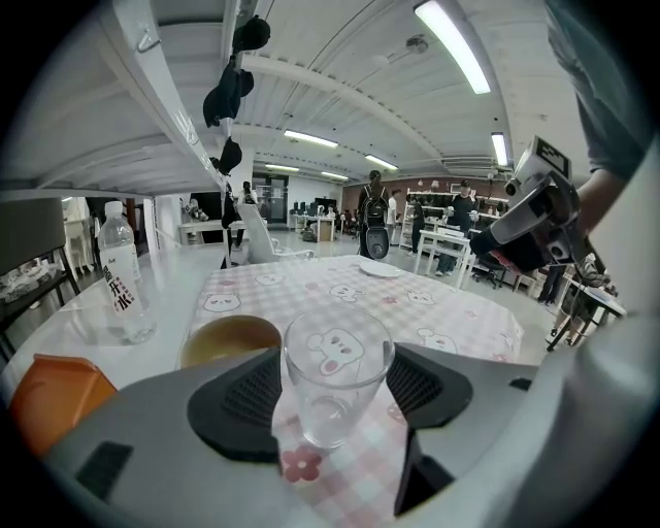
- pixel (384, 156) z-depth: 3944 mm
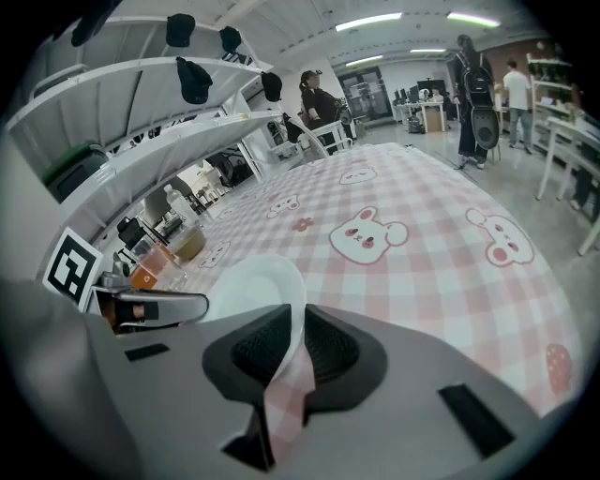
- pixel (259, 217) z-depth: 323 mm
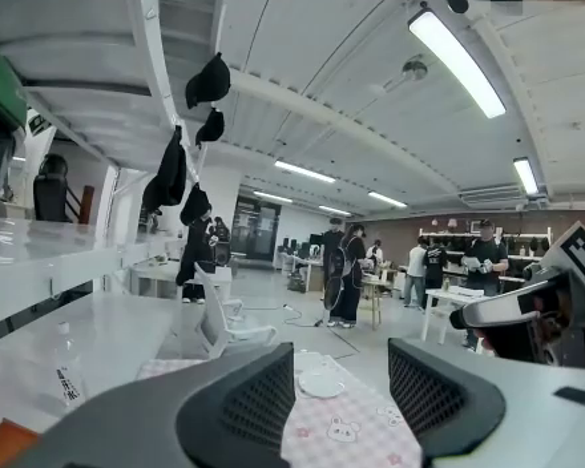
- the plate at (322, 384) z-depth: 555 mm
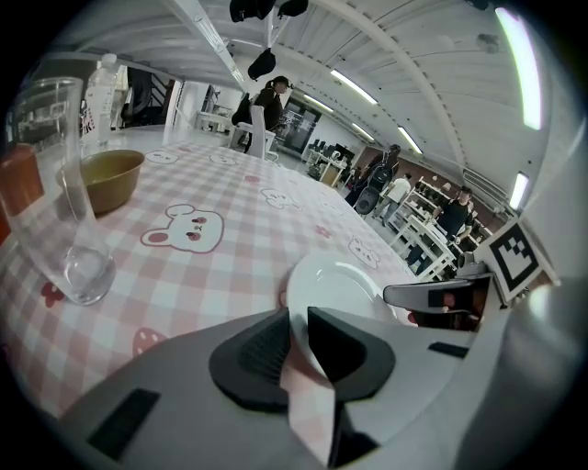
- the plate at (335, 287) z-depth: 149 mm
